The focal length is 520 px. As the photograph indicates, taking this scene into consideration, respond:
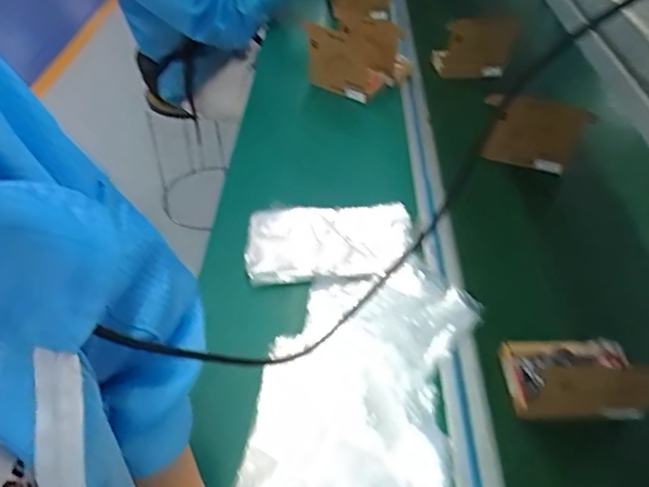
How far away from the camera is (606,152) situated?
778 millimetres

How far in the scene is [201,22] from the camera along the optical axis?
1205mm

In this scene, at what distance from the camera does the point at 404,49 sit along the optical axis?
1136 mm

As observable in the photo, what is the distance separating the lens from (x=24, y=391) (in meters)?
0.198

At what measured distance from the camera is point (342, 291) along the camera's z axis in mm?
648

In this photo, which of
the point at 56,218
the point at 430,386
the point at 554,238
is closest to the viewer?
the point at 56,218

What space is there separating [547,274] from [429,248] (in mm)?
400

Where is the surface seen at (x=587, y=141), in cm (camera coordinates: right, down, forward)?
(39.2, -15.2, 77.6)

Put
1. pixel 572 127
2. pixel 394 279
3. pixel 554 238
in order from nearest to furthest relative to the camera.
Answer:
pixel 394 279 → pixel 572 127 → pixel 554 238

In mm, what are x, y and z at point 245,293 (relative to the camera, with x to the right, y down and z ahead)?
(-101, 64, 667)

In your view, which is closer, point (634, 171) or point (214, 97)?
point (634, 171)

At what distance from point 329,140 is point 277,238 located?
44.3 centimetres

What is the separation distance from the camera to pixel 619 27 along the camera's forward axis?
305 millimetres

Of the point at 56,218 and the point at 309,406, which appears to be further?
the point at 309,406

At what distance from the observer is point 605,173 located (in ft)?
2.643

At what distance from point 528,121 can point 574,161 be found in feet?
0.355

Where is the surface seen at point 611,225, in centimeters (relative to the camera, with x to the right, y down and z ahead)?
(47.7, -3.1, 86.3)

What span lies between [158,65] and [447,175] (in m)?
0.935

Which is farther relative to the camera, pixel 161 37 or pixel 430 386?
pixel 161 37

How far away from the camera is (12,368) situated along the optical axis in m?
0.198

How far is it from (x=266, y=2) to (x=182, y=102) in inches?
18.18

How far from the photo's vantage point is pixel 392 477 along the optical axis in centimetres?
48.9

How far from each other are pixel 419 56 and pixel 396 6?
0.226 m
